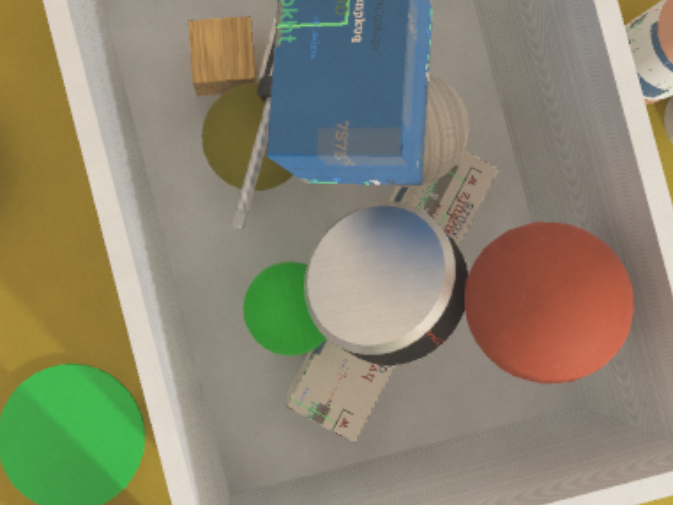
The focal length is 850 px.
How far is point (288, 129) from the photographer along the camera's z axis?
0.380 metres

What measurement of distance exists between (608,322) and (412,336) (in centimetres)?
9.2

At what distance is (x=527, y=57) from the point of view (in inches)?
20.05

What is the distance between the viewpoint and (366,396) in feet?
1.717

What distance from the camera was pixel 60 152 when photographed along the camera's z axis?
55.2cm

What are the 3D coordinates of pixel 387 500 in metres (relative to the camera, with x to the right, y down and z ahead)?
(0.028, 0.135, 0.464)

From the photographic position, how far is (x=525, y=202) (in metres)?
0.576

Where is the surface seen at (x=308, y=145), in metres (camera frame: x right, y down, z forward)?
(-0.013, -0.047, 0.377)

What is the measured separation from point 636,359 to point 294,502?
0.209m

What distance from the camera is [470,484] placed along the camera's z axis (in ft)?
1.502

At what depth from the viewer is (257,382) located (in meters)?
0.556

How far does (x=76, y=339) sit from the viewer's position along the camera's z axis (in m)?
0.549
